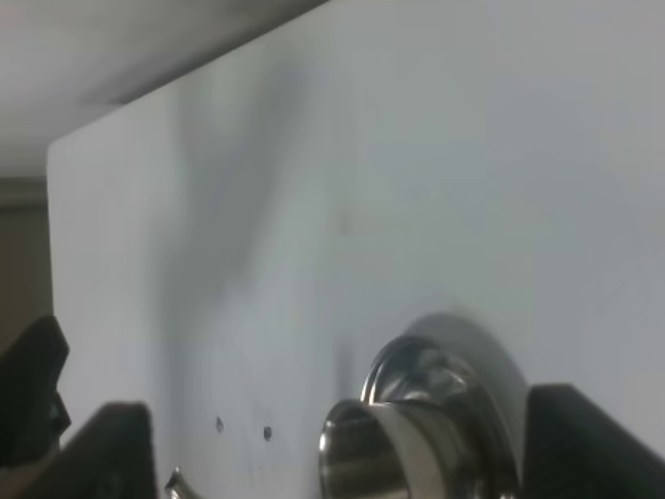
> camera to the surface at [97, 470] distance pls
96mm.
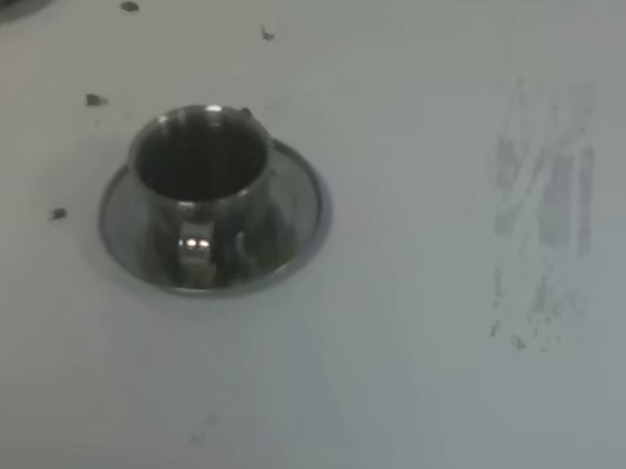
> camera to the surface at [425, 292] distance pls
447mm.
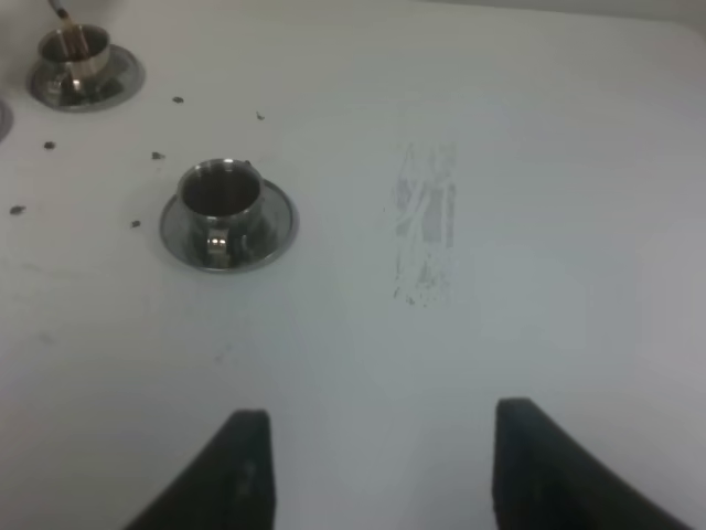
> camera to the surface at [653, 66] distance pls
608mm.
